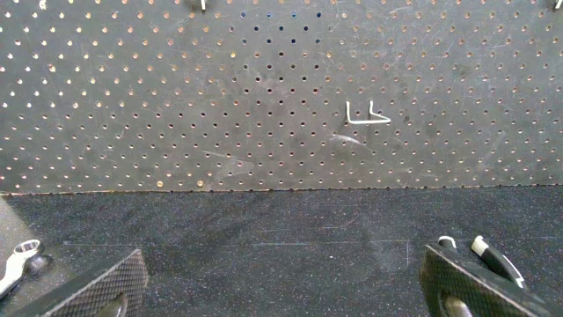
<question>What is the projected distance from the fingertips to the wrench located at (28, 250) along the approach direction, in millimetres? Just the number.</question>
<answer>122</answer>
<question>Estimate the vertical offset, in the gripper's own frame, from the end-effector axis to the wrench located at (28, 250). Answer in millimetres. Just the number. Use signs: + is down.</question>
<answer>130</answer>
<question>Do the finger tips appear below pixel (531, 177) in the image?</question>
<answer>yes</answer>
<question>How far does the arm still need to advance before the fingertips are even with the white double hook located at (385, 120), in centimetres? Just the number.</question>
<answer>25.9</answer>
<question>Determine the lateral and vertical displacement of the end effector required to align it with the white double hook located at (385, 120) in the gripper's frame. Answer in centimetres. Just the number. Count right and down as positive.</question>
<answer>11.3, 3.5</answer>
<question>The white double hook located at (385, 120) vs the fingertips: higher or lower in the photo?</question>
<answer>higher</answer>
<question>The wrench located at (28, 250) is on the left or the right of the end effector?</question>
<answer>left</answer>
